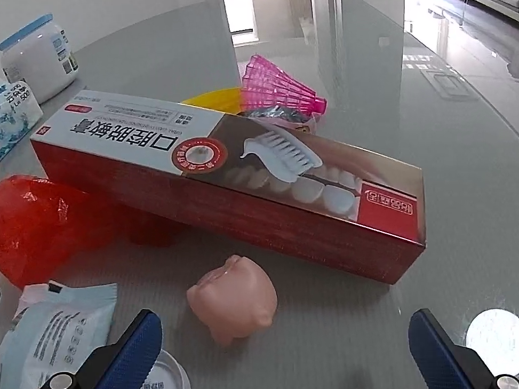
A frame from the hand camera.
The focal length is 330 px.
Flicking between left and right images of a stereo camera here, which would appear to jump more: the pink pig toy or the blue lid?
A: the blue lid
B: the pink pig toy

B

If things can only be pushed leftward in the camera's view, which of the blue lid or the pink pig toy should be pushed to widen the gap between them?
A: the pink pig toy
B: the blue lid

B

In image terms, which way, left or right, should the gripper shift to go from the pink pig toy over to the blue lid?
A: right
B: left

B

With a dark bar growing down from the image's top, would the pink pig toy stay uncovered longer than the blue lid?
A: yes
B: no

A

